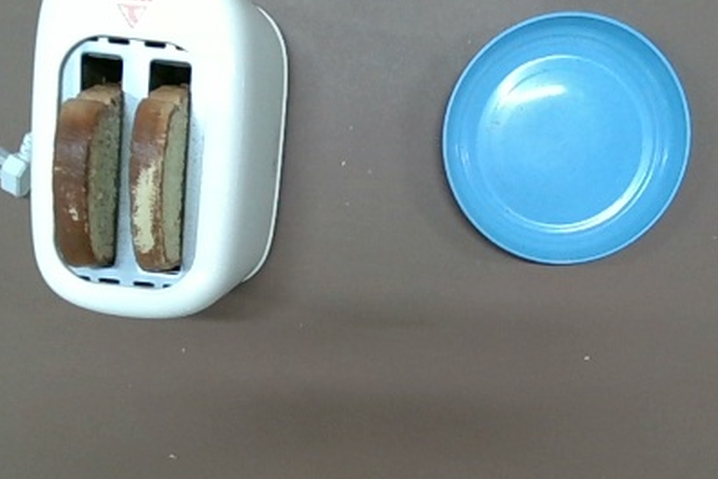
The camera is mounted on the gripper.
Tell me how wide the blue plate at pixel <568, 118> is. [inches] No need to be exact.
approximately 8 inches

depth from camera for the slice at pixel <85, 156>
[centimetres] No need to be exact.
approximately 38 centimetres

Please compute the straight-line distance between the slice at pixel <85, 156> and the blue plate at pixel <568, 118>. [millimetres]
approximately 369 millimetres

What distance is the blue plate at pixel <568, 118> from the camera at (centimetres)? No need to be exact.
approximately 57 centimetres

